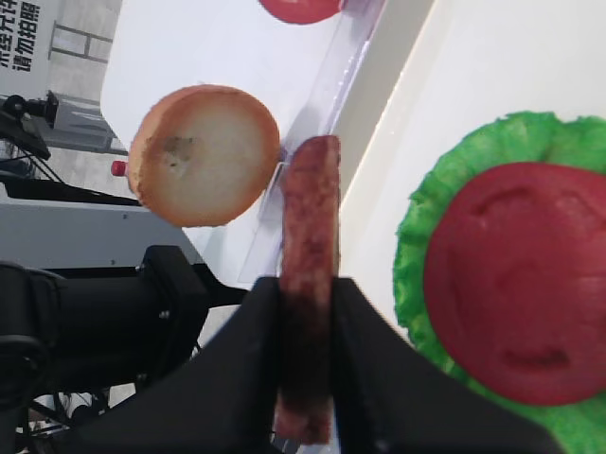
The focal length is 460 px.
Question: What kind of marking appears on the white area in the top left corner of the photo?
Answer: Black Chinese characters

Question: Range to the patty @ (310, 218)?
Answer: 10.9 cm

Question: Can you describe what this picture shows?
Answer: A black gripper holds a brown patty on edge above a pale surface, with a round red slice on ruffled green lettuce to the right, a round bun piece to the left and part of another red item at the top.

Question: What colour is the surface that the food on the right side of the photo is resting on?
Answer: White or off-white

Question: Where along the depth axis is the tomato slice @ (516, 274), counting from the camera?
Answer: 16.3 cm

